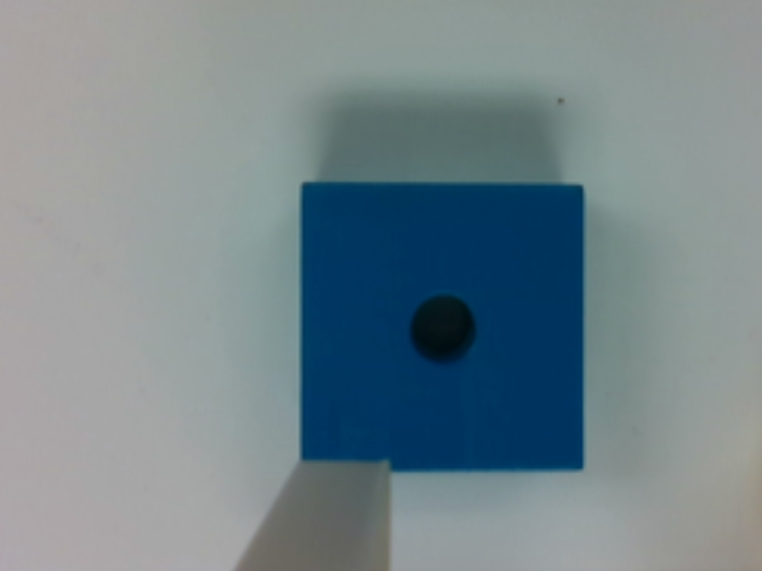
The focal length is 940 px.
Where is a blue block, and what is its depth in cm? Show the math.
Location: (495, 405)
Edges: (442, 186), (442, 467)
Span in pixels = 467 - 186 = 281 px
Actual span ≈ 6.5 cm
Distance from the camera = focal length * actual span / span in pixels = 940 * 6.5 / 281 = 21.7 cm
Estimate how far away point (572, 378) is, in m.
0.22
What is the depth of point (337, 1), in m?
0.25
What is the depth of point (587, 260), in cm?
25.0
